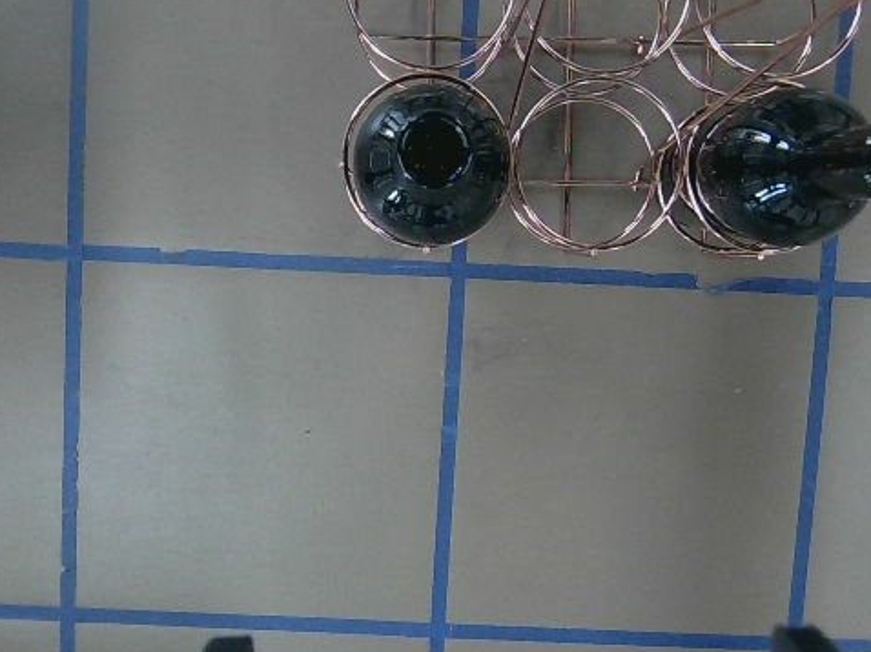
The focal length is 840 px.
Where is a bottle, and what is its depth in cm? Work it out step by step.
Location: (788, 164)
Edges: (793, 90), (841, 226)
Apparent size = √((841 - 793)² + (226 - 90)²) = 144 px
Actual size ≈ 6.3 cm
Distance = focal length · actual size / apparent size = 840 · 6.3 / 144 = 36.8 cm
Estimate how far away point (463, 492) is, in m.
0.550
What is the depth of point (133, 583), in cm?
55.4
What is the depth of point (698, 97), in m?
0.530
